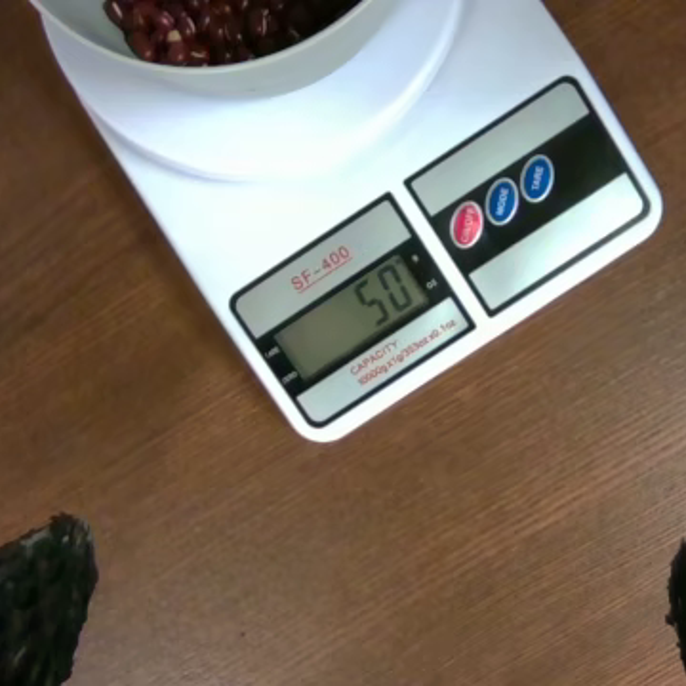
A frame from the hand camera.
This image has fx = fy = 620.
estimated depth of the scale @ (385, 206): 8 inches
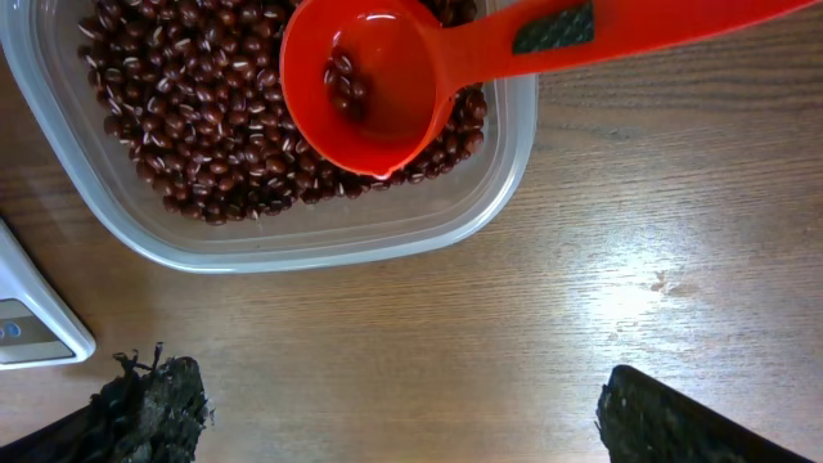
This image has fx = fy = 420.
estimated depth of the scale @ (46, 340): 11 inches
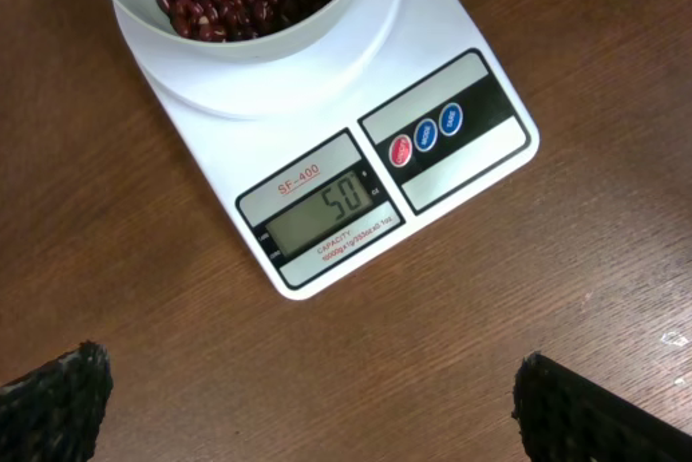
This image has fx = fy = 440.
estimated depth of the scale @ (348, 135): 8 inches
